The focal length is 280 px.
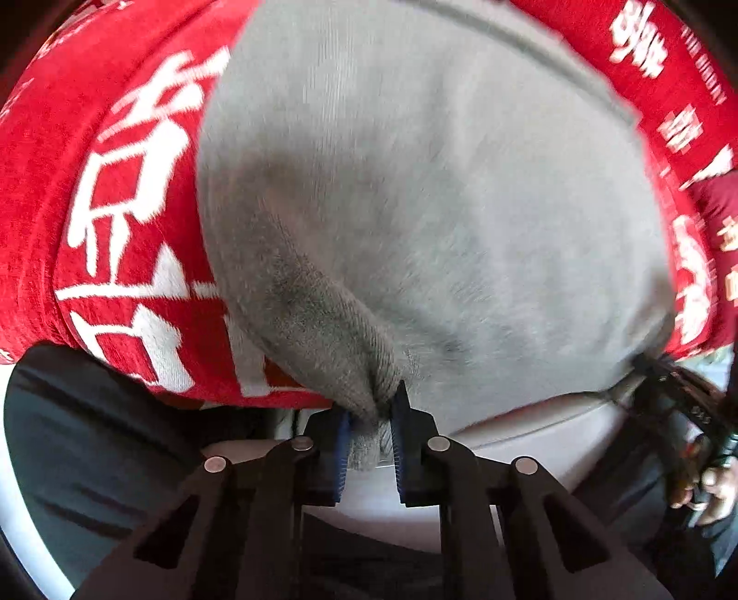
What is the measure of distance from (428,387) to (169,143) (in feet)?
0.533

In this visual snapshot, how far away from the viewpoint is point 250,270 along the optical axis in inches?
3.67

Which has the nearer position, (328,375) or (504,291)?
(328,375)

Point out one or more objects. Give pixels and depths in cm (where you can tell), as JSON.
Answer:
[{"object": "red blanket", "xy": [115, 207]}, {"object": "grey garment", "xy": [414, 207], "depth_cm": 10.8}]

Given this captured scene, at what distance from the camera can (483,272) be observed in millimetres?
116

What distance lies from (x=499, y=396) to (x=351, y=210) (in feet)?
0.389

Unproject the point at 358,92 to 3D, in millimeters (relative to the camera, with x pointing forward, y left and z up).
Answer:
(92, 5, 92)

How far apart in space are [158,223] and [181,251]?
0.057 ft

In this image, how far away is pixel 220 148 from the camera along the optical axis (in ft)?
0.287

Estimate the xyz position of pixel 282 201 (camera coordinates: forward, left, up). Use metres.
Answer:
(0.096, 0.032, 0.041)

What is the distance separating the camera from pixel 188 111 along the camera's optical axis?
8.1 cm

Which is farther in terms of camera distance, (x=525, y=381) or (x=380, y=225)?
(x=525, y=381)

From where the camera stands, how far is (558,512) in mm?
48

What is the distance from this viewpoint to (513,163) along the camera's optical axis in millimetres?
108

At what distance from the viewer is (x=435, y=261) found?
11.3 centimetres

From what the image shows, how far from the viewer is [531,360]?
0.131 metres

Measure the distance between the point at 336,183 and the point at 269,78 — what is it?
6.0 cm
